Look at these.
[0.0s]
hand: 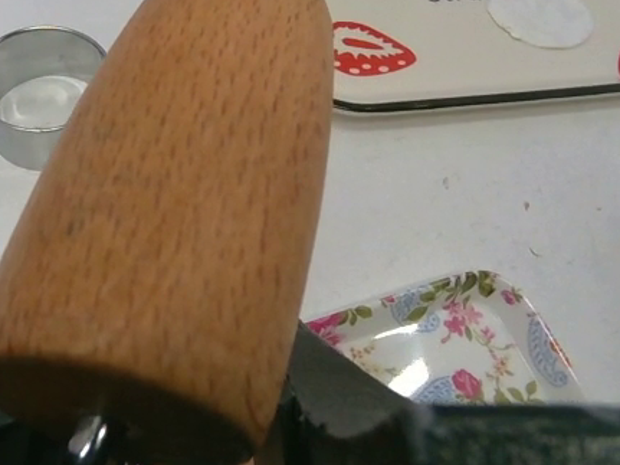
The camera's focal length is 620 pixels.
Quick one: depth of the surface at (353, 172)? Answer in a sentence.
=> The surface at (353, 172) appears at a camera distance of 13.6 inches.
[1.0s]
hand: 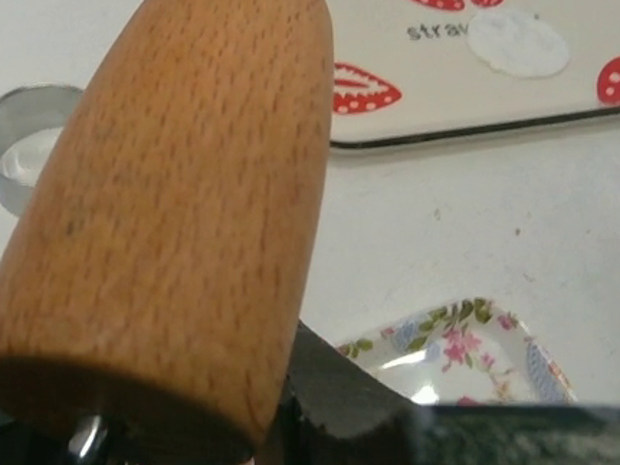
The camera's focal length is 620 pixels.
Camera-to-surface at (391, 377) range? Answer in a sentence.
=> From where the picture was taken, the surface at (391, 377) is about 12.1 inches away.
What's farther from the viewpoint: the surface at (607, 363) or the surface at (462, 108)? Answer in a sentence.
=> Of the surface at (607, 363) and the surface at (462, 108), the more distant from the viewpoint is the surface at (462, 108).
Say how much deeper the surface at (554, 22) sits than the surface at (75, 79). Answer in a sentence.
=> The depth gap between the surface at (75, 79) and the farther surface at (554, 22) is 4.3 inches.
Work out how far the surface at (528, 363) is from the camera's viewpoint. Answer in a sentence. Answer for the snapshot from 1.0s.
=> In camera coordinates, the surface at (528, 363) has a depth of 12.5 inches.
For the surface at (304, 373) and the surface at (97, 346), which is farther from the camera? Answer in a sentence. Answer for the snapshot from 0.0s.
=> Of the two, the surface at (304, 373) and the surface at (97, 346), the farther is the surface at (304, 373).
